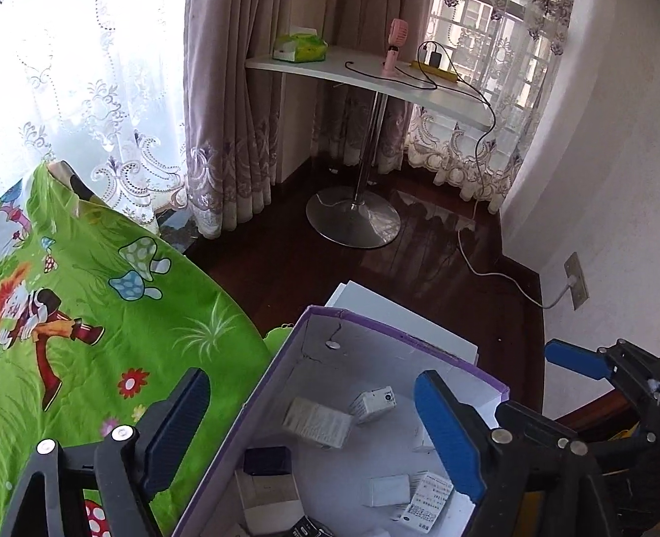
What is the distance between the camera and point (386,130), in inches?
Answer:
53.8 inches
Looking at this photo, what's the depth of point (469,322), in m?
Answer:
1.065 metres
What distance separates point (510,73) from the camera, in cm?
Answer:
94.8 centimetres
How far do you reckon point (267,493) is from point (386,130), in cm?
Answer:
148.3 centimetres
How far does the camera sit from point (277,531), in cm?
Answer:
21.6 centimetres
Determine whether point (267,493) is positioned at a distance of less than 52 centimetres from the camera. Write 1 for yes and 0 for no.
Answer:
1
